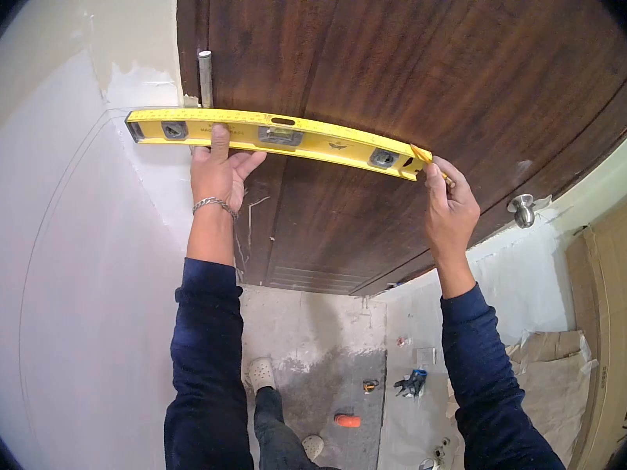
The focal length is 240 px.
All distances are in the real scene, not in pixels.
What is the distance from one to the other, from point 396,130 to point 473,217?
156 mm

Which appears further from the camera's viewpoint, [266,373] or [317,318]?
[317,318]

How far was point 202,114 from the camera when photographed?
25.4cm

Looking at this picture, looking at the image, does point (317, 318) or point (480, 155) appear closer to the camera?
point (480, 155)

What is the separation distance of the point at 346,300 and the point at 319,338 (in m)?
0.261

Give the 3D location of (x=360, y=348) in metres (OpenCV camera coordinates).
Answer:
(0.261, 0.625, 1.222)

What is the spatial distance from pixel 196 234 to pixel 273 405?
2.991ft

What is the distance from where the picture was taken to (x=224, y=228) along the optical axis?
28.4 centimetres

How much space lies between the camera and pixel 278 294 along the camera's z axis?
124.2 centimetres

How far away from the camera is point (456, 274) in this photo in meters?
0.270

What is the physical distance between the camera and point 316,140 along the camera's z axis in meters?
0.308

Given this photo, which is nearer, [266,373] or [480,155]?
[480,155]

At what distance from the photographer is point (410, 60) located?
0.201m

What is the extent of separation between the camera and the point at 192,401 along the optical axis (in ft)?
0.701

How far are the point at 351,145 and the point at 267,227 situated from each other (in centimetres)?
34.3

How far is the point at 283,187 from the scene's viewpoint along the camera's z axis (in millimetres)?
442

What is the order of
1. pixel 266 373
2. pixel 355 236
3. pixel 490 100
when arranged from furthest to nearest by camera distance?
1. pixel 266 373
2. pixel 355 236
3. pixel 490 100

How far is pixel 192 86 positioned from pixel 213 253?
0.211 metres

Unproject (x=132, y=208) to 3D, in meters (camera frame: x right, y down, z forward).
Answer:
(-0.377, -0.057, 0.402)

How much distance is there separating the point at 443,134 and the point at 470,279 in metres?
0.208

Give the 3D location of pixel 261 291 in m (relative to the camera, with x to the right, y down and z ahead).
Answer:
(-0.267, 0.289, 1.199)

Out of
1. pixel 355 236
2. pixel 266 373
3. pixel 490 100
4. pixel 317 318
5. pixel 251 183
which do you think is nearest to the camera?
pixel 490 100

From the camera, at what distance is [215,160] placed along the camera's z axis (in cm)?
27.5
